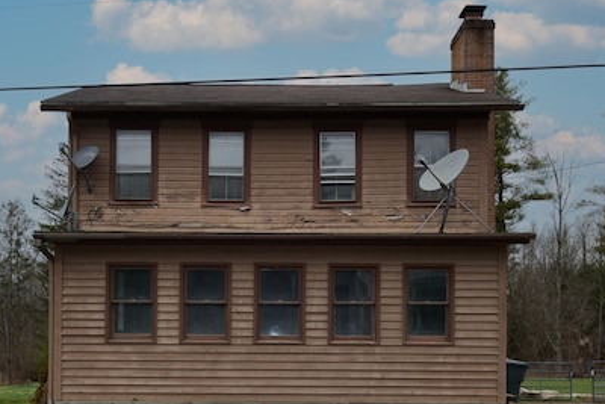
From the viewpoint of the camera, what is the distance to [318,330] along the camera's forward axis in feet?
47.7

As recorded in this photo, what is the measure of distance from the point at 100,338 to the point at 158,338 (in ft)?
3.28

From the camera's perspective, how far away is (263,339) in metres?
14.5

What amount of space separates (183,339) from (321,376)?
2473mm

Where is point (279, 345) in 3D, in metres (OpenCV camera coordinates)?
(-0.41, 2.49, 14.50)

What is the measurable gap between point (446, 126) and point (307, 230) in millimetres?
3057

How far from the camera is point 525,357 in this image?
146 feet

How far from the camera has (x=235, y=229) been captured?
48.0ft

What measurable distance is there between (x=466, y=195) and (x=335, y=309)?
3023 millimetres

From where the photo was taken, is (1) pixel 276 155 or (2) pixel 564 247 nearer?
(1) pixel 276 155

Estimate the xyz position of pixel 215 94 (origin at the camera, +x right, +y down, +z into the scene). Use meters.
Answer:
(-1.63, -2.01, 15.80)

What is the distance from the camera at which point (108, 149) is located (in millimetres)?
14705

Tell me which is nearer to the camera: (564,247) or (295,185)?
(295,185)

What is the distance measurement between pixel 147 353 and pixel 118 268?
5.12 ft

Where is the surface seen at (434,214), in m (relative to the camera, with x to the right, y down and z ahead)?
(2.29, 0.22, 14.79)

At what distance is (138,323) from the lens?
14505 millimetres

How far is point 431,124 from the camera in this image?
1502cm

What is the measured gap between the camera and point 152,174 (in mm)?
14750

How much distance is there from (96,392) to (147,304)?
1759mm

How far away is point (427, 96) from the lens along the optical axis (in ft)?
50.7
